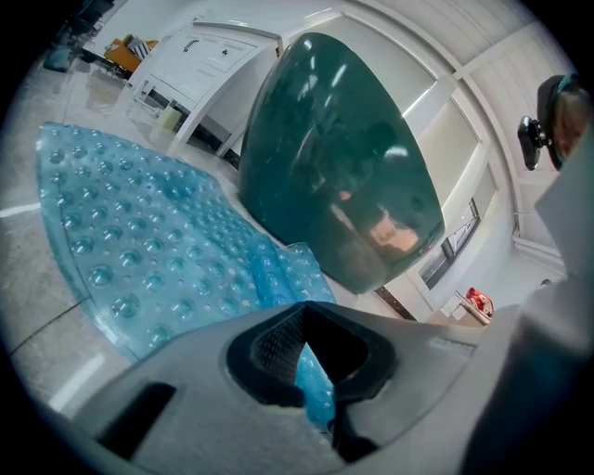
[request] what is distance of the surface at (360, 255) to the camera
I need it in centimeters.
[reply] 50.4 cm
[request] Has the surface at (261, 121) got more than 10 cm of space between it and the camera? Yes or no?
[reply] yes
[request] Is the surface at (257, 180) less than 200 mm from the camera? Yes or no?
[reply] no
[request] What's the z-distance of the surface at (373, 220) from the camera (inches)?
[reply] 17.1 in
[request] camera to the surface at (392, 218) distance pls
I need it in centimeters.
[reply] 43.0 cm
